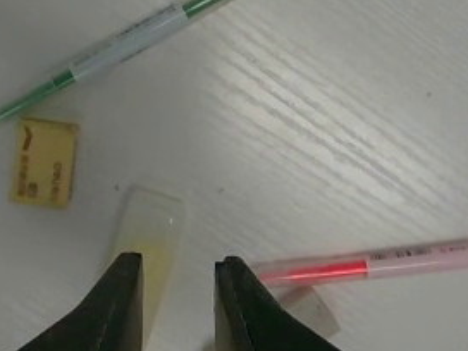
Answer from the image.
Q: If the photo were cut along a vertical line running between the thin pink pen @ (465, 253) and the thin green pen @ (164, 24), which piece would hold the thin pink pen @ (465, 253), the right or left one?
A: right
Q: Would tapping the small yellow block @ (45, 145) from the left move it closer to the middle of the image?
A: yes
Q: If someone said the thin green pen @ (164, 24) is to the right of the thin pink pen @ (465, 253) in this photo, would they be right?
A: no
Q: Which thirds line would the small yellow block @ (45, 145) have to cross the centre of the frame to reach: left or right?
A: right
